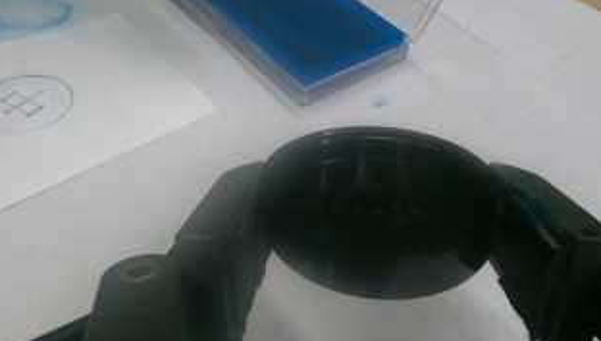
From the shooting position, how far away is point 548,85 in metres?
0.269

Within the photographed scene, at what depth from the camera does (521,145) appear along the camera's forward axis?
22.8 centimetres

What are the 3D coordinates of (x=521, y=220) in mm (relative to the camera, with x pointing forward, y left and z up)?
(78, -43, -10)

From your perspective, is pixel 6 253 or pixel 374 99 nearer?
pixel 6 253

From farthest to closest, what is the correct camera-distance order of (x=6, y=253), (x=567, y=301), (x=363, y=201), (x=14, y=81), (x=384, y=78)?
(x=384, y=78), (x=14, y=81), (x=6, y=253), (x=363, y=201), (x=567, y=301)

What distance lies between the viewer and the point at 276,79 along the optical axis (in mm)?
234

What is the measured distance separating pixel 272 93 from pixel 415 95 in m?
0.084

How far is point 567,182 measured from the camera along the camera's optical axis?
21.4cm

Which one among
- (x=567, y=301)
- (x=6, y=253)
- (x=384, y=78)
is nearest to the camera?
(x=567, y=301)

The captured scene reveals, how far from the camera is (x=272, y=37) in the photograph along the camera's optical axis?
0.241 m

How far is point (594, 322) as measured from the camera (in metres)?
0.066

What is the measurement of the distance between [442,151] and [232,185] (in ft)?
0.152

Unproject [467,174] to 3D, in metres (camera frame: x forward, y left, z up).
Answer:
(0.090, -0.037, -0.001)

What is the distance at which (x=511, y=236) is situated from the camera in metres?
0.082

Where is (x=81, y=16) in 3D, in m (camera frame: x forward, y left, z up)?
(0.257, 0.125, 0.089)

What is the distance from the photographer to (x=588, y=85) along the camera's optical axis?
275mm

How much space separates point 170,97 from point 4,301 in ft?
0.374

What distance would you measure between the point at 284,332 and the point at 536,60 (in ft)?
0.858

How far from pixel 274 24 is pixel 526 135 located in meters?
0.162

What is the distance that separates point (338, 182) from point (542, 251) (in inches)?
1.65

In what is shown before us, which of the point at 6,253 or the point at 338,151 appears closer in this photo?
the point at 338,151

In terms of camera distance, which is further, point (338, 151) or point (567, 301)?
point (338, 151)

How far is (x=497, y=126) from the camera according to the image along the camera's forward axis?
0.236 meters
